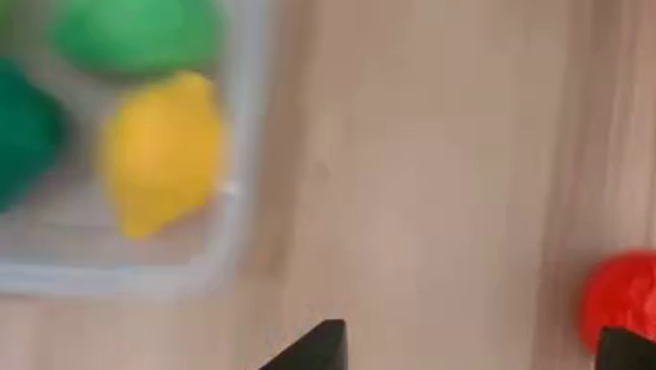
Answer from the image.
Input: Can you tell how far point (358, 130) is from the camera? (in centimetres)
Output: 26.9 cm
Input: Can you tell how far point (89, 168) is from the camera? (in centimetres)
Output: 26.1 cm
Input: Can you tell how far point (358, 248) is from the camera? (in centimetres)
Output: 26.1 cm
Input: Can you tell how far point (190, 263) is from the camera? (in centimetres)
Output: 25.8 cm
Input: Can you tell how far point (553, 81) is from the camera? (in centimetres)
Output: 27.5 cm
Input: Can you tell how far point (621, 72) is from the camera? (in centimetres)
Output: 27.7 cm
